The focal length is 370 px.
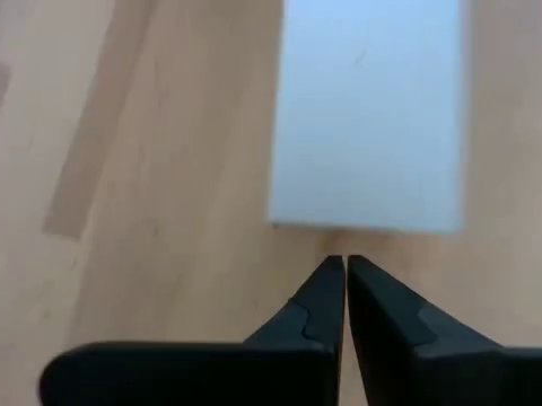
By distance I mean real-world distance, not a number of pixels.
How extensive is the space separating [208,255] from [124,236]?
3.1 centimetres

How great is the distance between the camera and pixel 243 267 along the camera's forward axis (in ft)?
0.446

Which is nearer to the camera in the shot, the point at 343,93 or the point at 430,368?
the point at 430,368

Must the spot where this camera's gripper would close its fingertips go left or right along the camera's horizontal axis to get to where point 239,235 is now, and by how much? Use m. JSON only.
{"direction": "left", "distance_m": 0.030}

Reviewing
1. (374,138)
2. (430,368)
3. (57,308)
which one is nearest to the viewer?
(430,368)

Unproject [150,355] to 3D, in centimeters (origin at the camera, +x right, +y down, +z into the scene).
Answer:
(-1.1, 1.4, 3.5)

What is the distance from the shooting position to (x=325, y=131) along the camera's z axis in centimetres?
11.6

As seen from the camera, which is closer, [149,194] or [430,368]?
[430,368]

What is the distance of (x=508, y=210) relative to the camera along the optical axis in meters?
0.139

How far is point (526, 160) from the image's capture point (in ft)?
0.461

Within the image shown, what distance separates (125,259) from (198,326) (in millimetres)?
35

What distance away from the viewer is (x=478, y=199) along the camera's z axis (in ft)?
0.456

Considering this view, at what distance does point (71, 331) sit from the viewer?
0.134 m

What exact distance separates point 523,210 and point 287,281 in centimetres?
9.9

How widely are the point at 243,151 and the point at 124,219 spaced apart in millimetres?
50

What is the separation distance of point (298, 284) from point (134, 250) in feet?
0.200

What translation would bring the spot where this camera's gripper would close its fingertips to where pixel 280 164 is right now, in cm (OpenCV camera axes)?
(-1.6, -3.2, 0.8)

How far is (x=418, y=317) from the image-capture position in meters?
0.063

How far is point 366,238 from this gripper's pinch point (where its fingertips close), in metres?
0.035

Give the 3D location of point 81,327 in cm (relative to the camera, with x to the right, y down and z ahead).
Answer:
(-6.7, 4.4, 13.4)

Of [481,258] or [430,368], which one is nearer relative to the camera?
[430,368]

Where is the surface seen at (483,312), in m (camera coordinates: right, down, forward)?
(0.083, 0.043, 0.136)

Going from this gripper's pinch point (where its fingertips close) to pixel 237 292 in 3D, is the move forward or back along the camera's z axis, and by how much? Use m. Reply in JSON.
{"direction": "forward", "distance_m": 0.027}

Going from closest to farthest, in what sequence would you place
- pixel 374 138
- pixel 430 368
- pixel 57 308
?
pixel 430 368, pixel 374 138, pixel 57 308

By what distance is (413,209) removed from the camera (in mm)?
109

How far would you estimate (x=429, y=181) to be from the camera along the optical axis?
110mm
